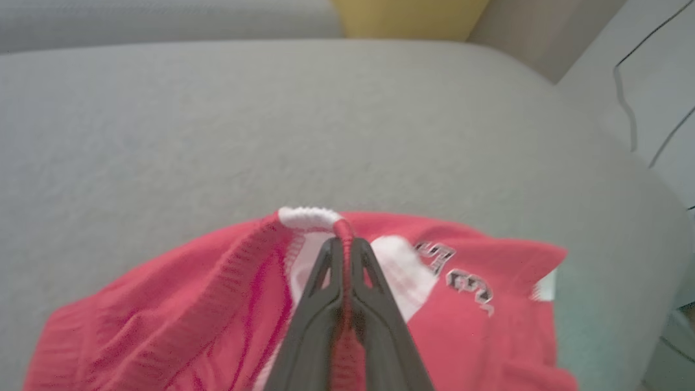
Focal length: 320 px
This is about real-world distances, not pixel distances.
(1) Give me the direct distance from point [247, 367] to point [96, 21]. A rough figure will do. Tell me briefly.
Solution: Roughly 18 inches.
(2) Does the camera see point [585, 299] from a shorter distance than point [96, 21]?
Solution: yes
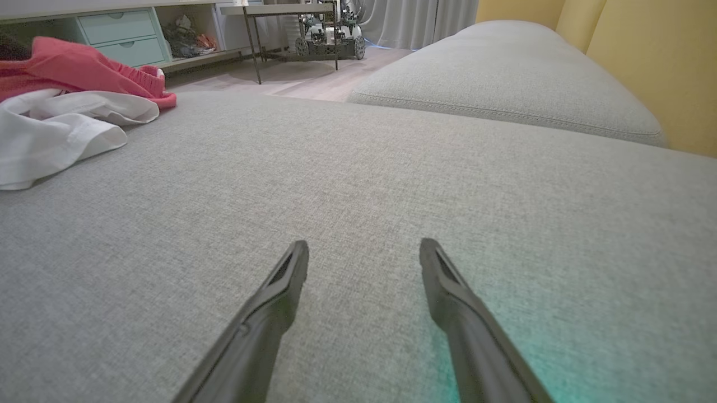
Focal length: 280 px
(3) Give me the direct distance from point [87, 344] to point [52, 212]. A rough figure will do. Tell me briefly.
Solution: Roughly 4 inches.
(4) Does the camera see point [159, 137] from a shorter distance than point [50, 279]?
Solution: no
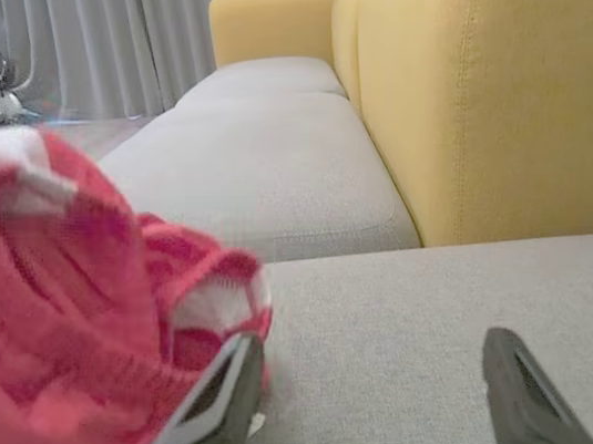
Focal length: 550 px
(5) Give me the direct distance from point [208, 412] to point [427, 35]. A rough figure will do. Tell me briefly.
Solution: Roughly 23 inches.
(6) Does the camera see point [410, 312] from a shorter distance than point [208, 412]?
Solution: no
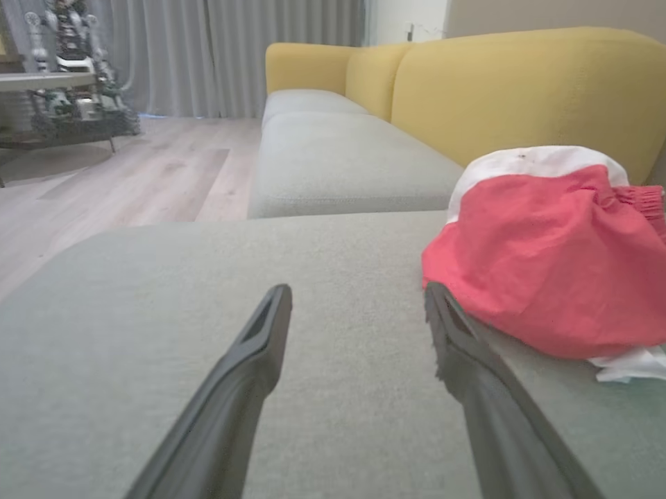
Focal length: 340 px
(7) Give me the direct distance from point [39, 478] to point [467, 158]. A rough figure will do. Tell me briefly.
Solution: Roughly 38 inches.
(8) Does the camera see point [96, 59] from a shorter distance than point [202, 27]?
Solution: yes
